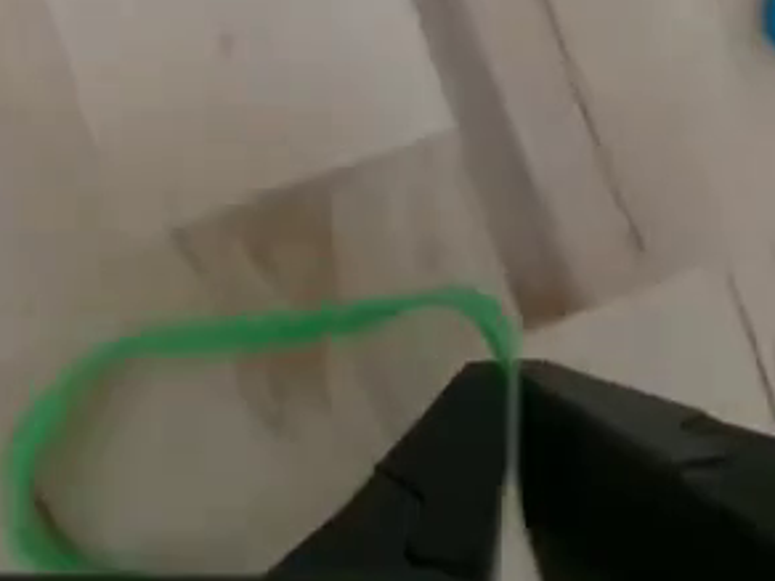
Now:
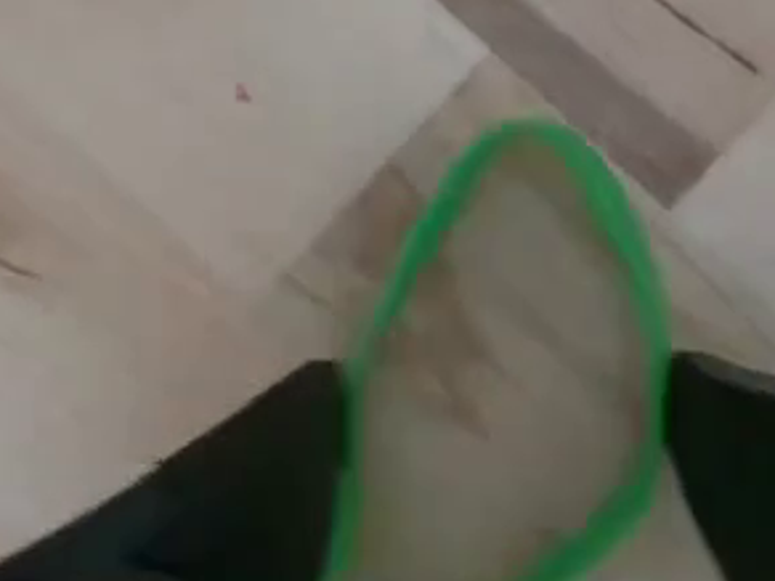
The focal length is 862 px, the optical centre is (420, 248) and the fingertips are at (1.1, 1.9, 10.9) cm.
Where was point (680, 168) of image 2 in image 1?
[551, 303]
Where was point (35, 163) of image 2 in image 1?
out of view
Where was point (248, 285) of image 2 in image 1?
[143, 226]
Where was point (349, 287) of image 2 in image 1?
[235, 273]
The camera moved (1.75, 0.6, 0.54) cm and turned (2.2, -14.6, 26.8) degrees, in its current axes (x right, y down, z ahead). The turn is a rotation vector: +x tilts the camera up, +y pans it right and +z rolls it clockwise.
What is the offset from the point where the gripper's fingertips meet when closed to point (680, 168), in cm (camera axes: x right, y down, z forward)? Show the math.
Same point in image 1: (551, 303)
Lens distortion: small
With the camera's turn undone = (551, 303) rotated by (-2.2, 14.6, -26.8) degrees = (802, 217)
Disparity in x = 802 - 680 = 122 px
Pixels from centre = 802 - 420 = 382 px
Depth = (focal length * move right - pixels from centre * move ahead) / disparity = (862 * 1.75 - 382 * 0.54) / 122 = (1508.5 - 206.28) / 122 = 1302.22 / 122 = 10.7 cm
Right of the camera = (x - centre x) * depth / focal length = (680 - 420) * 10.7 / 862 = 3.2 cm
Down from the camera = (y - centre y) * depth / focal length = (168 - 248) * 10.7 / 862 = -1.0 cm
From the fingertips = (right, down, depth) - fingertips = (3.2, -1.0, 10.7) - (1.1, 1.9, 10.9) = (2.1, -2.9, -0.2) cm
Would closing now pinch that exact spot? no
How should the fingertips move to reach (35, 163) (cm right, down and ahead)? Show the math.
Same point in image 1: out of view, so can't triangulate
Depth: about 11.0 cm
Right of the camera = (x - centre x) * depth / focal length = (35 - 420) * 11.0 / 862 = -4.9 cm
Down from the camera = (y - centre y) * depth / focal length = (163 - 248) * 11.0 / 862 = -1.1 cm
From the fingertips = (right, down, depth) - fingertips = (-4.9, -1.1, 11.0) - (1.1, 1.9, 10.9) = (-6.0, -3.0, 0.1) cm
Would closing now pinch that exact spot? no
